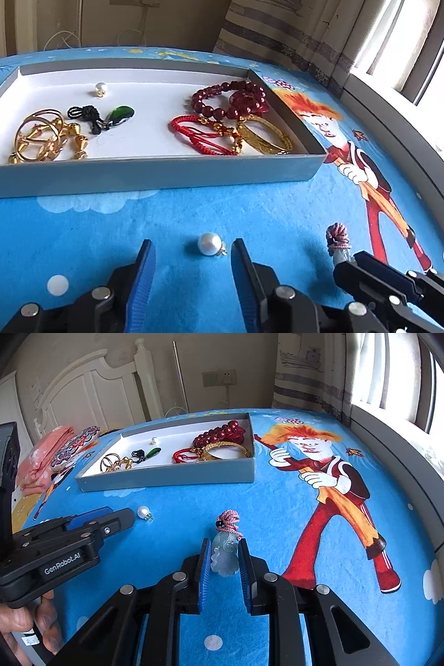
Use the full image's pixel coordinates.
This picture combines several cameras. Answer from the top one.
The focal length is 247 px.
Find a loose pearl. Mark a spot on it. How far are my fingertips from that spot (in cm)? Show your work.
Where the fingertips would meet: at (193, 250), depth ≈ 13.1 cm
Loose pearl: at (209, 244), depth ≈ 13.9 cm
Forward = object depth - fingertip depth = 13.9 - 13.1 = 0.8 cm
Right of the fingertips ≈ 1.0 cm
Down from the fingertips ≈ -0.1 cm
Distance = √(forward² + right² + down²) = √(0.8² + 1.0² + (-0.1)²) = 1.3 cm
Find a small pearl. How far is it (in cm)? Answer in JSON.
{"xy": [101, 88], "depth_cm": 22.8}
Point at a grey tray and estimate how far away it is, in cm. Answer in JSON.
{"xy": [131, 177], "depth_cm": 15.2}
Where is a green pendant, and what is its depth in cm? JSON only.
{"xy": [121, 115], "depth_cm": 20.8}
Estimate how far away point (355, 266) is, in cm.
12.1
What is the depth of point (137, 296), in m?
0.082
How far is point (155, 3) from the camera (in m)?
0.684
